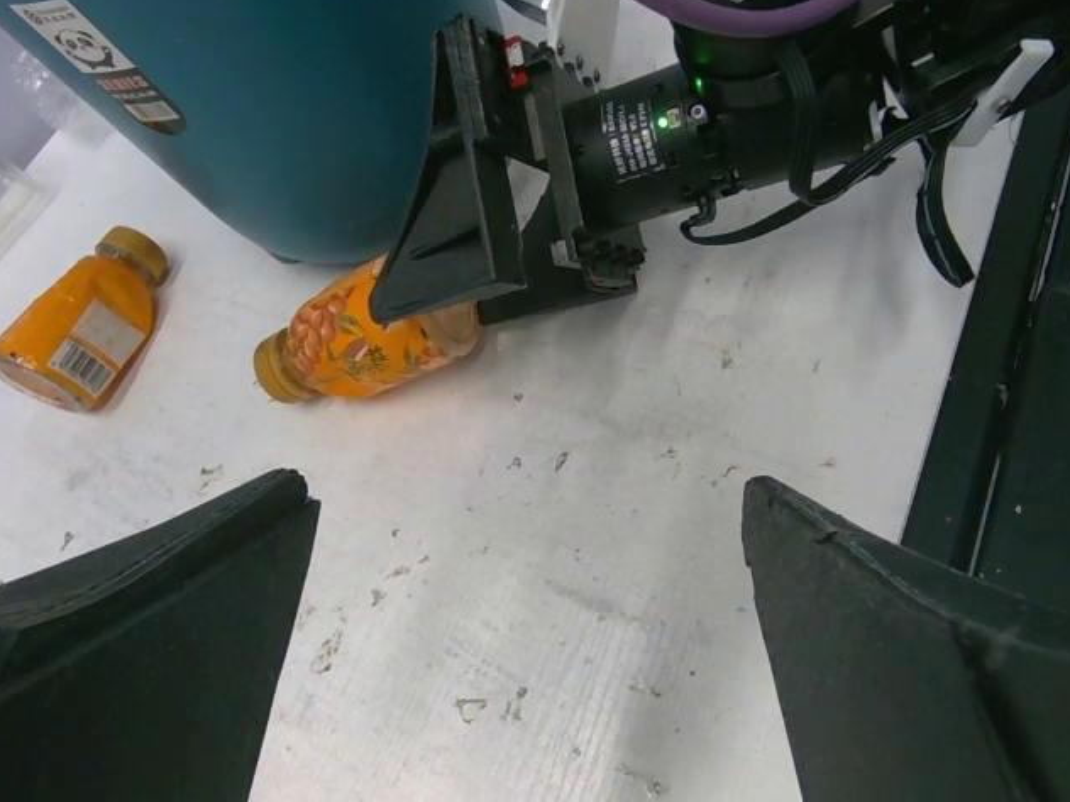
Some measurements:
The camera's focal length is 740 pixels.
Question: To slide the teal bin at (264, 83) toward the centre of the photo, which side of it should you push on, left or right?
Answer: Left.

Question: Sorting the image centre and the bottle at (65, 352) by x descending, which comes first, the object or the centre?
Answer: The centre.

